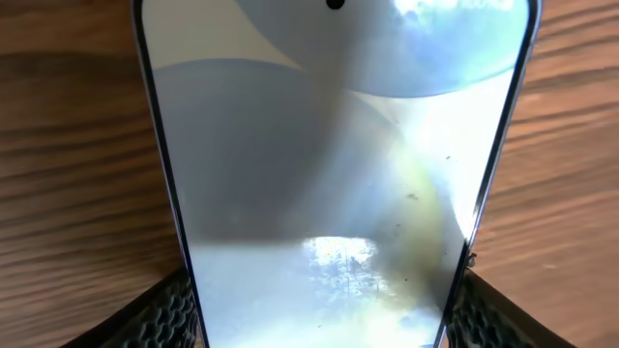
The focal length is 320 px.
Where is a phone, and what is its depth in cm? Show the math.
Location: (329, 174)
Edges: (165, 174), (493, 174)
Size in pixels = 493 - 165 = 328 px
Real size: about 7.6 cm
Distance = focal length * real size / size in pixels = 320 * 7.6 / 328 = 7.4 cm
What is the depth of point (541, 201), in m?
0.11
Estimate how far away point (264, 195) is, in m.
0.07
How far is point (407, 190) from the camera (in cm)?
7.4
